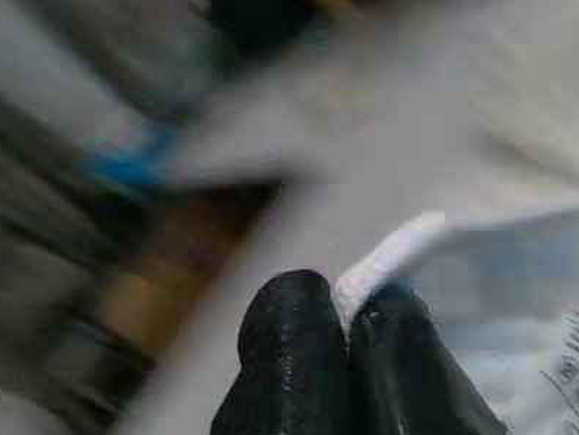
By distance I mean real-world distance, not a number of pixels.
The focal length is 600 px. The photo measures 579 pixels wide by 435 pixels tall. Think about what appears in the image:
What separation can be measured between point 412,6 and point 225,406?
3.110ft

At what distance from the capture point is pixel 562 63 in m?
0.46

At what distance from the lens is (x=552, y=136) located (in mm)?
463

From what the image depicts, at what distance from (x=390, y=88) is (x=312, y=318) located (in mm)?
760

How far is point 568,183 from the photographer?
449 millimetres

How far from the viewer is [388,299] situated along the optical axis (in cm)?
7.9

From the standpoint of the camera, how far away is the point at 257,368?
6.9cm

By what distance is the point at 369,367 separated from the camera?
0.07 meters

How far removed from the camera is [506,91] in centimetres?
49.5

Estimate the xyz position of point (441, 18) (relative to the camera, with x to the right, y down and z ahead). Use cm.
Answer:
(20.8, -27.3, 83.0)

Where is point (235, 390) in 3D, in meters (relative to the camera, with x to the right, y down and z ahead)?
(-0.006, 0.020, 0.068)

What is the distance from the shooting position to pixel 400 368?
2.59 inches

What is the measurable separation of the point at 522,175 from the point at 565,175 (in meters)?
0.04

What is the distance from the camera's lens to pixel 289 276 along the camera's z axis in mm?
88

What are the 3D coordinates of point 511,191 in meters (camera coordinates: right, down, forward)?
(0.177, -0.020, 0.475)
